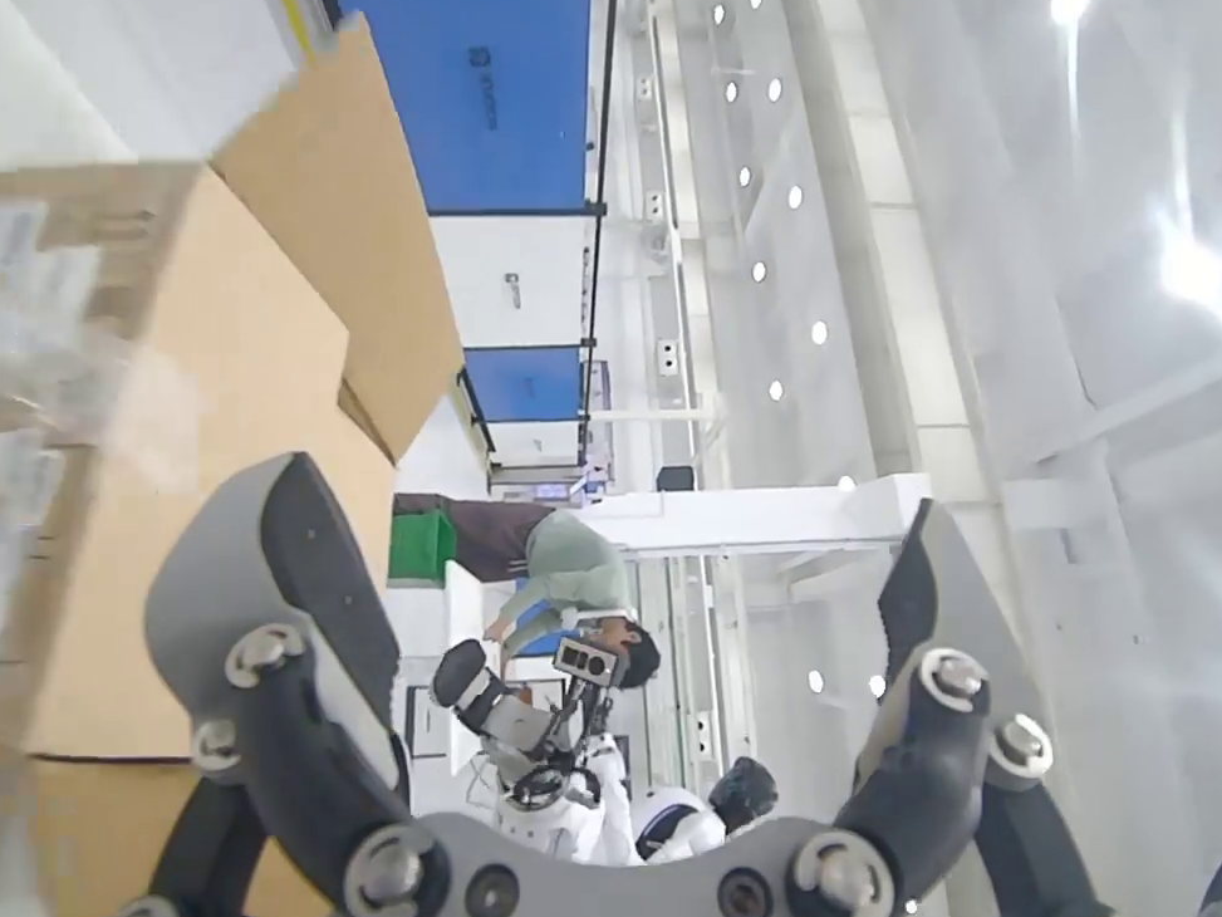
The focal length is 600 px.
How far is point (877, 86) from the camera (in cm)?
571.1
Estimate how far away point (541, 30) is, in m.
2.239
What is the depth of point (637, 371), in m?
7.112
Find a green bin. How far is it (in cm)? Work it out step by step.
Position in the image: (425, 540)
Edge pixels: (420, 584), (425, 512)
Size in pixels = √((425 − 420)² + (584 − 512)²) = 72 px
True size ≈ 24.9 cm
Distance = focal length × true size / size in pixels = 600 × 24.9 / 72 = 207.5 cm
